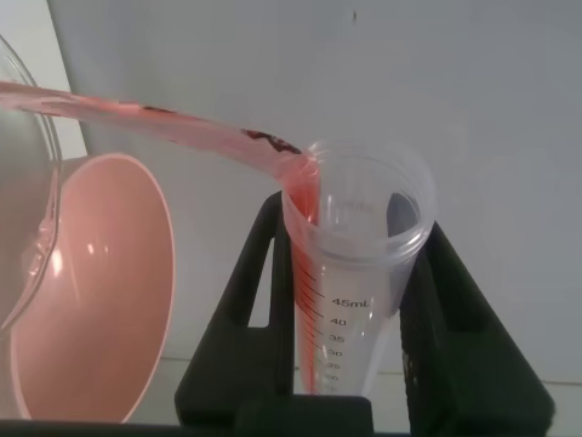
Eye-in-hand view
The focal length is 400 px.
Assess if the tube seen at (363, 279) is at a larger distance from the camera than point (452, 58). Answer yes or no.
=> No.
Give me the range from the camera to point (200, 225).
=> 32.3cm.
Along the viewing direction, how far away is point (468, 418)?
=> 6.0cm.
Camera-to-point (452, 84) range?
=> 25.2cm.
Distance between point (250, 260) and the tube seen at (363, 279) please
=> 2.8cm.
Work out how far point (251, 109) is from the camera's viewpoint.
=> 27.4cm.
distance camera point (250, 260)
=> 9.6cm.
